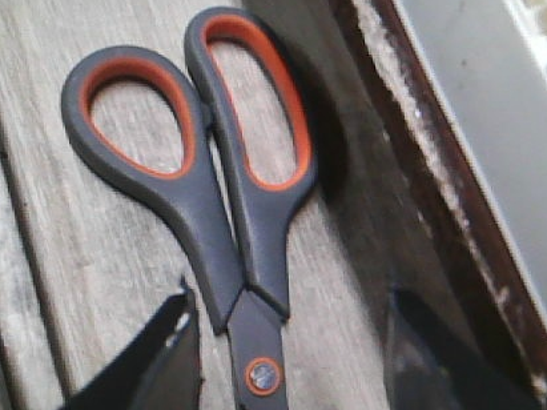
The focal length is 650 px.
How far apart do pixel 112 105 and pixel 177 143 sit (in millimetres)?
23

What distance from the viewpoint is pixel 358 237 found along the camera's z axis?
0.216m

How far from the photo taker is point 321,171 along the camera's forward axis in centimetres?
21.7

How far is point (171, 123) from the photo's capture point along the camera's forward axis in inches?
8.37

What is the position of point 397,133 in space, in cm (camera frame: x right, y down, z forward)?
(2.8, -1.6, 14.7)

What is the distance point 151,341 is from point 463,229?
0.072m

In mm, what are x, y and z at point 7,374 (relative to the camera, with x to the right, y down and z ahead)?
(-53, 34, 137)

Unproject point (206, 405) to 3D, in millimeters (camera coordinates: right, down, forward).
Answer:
(-11, 33, 110)

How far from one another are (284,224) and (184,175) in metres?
0.034

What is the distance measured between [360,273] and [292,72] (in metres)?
0.072

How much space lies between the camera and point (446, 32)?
136 mm

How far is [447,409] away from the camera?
8.3 cm

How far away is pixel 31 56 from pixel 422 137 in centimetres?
13.1

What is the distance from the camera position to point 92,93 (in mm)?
206

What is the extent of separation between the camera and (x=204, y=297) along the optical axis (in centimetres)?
19.6

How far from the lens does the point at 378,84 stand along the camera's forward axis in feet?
0.485

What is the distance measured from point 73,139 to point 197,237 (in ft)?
0.154

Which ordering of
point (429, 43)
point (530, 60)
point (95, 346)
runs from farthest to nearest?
point (95, 346) → point (429, 43) → point (530, 60)

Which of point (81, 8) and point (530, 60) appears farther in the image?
point (81, 8)

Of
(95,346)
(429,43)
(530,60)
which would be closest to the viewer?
(530,60)

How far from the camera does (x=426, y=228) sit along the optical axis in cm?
14.8

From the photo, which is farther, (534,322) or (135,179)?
(135,179)

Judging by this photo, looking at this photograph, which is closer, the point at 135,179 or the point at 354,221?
the point at 135,179
